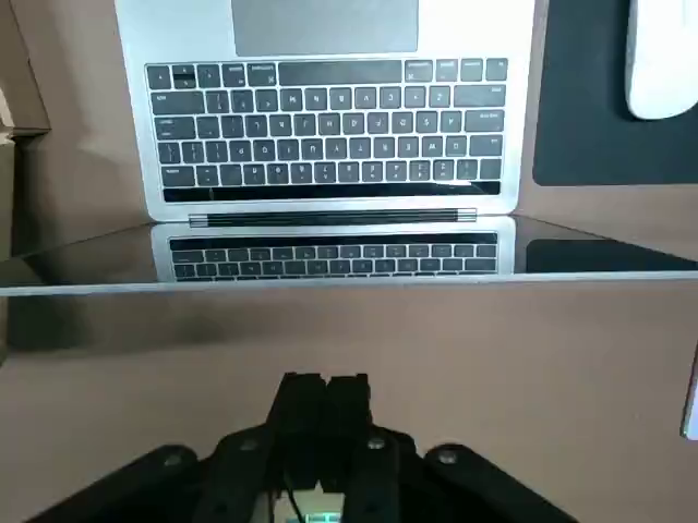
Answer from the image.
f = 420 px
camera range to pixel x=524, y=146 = 34.1 cm
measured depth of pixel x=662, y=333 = 38.9 cm
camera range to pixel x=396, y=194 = 34.8 cm
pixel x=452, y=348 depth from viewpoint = 39.2 cm
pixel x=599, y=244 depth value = 20.6 cm
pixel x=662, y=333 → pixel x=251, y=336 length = 38.1 cm
